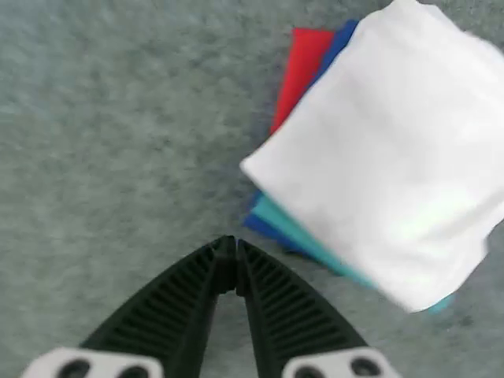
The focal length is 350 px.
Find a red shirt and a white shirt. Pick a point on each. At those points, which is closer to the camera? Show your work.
Red shirt: at (304, 63), depth ≈ 27.1 cm
White shirt: at (369, 134), depth ≈ 23.7 cm
Comparison: 23.7 < 27.1
Closer to the camera: white shirt
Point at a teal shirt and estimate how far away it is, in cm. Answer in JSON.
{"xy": [290, 227], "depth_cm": 23.4}
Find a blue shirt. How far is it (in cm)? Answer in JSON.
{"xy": [341, 39], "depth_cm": 25.5}
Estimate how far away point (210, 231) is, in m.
0.287
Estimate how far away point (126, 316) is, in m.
0.088
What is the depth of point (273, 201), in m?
0.237
